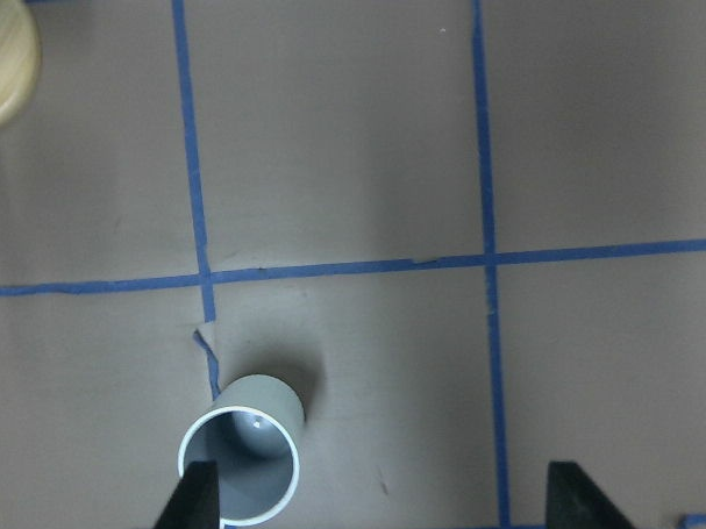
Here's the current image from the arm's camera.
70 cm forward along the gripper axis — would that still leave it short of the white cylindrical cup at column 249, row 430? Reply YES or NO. NO
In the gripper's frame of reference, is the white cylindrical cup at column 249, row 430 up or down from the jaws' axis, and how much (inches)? Go 4.1 in down.
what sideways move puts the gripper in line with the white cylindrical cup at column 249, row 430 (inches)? It's 3.5 in left.
